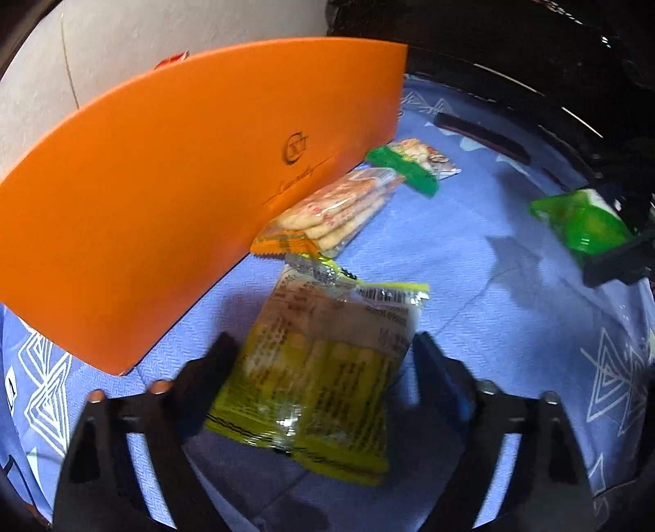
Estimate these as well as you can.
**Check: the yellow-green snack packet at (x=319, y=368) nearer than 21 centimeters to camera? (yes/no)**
yes

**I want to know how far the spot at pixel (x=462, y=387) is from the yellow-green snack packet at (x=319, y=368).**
5.4 centimeters

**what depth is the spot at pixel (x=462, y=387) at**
6.7 centimeters

